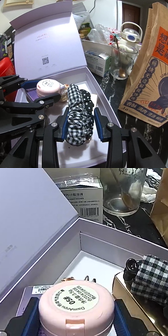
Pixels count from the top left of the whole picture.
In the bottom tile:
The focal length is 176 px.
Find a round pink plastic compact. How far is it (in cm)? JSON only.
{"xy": [76, 316], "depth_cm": 9.6}
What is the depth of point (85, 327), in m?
0.092
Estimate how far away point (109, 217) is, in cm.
29.3
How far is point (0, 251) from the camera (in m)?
0.146
